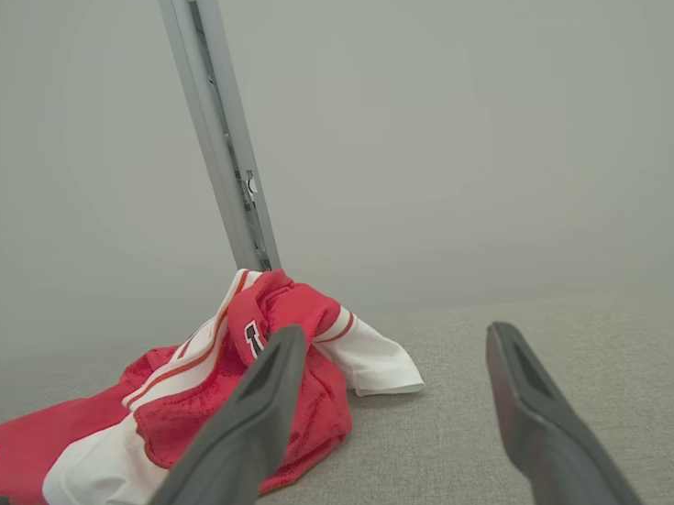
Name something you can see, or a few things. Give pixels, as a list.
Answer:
- garment [216, 389]

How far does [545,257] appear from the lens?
0.721 metres

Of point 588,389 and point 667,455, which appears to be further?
point 588,389

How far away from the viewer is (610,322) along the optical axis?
0.397 m

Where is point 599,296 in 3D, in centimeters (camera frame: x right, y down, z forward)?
(28.3, 4.6, 46.0)

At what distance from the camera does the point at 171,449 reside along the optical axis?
23.5 cm

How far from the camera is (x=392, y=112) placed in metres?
0.692

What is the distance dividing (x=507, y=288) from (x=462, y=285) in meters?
0.077

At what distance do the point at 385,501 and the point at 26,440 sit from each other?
0.280m

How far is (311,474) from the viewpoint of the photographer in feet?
0.893

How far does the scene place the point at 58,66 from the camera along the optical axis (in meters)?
0.733

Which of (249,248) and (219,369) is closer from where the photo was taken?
(219,369)

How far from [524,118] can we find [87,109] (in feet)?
2.153

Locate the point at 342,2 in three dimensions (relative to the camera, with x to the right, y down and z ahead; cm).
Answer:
(0.9, -34.2, 65.8)

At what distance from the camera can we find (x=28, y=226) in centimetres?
82.5

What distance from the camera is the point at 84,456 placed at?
0.873ft

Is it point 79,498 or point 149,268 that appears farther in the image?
point 149,268

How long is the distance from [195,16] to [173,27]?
0.034 meters
